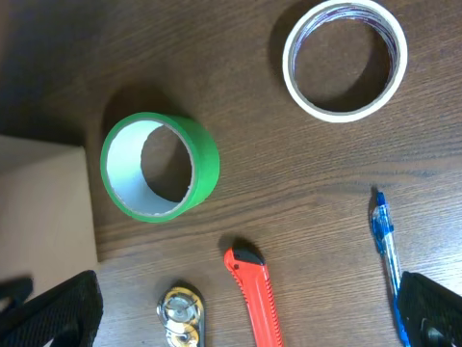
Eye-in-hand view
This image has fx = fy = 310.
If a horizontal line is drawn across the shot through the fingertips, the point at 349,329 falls below it.
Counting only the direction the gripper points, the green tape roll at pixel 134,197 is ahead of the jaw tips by 17.1 centimeters.
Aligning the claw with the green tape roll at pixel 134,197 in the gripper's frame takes 10.6 centimeters left and 6.4 centimeters down.
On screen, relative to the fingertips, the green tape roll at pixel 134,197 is higher.
